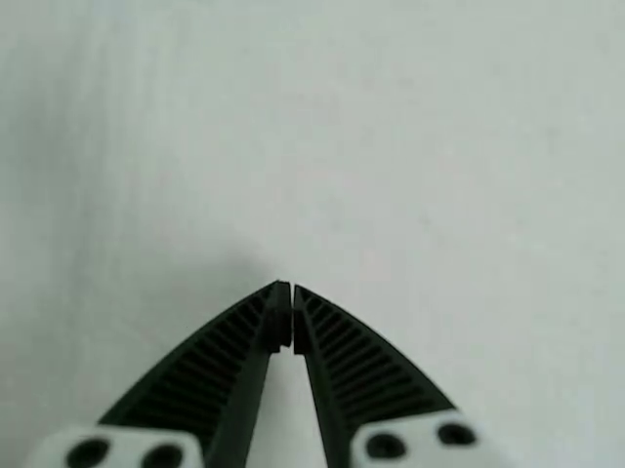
[INFO] farthest of pixel 356,338 and pixel 307,180: Pixel 307,180.
[INFO] viewer distance to pixel 5,301: 6.1 in.
[INFO] pixel 20,170 camera range: 6.3 in.
[INFO] true distance pixel 535,69 to pixel 20,170: 7.3 in.
[INFO] pixel 612,332 depth (from camera): 5.5 in.
[INFO] pixel 535,69 camera depth: 5.9 in.
[INFO] camera range to pixel 87,224: 6.1 in.
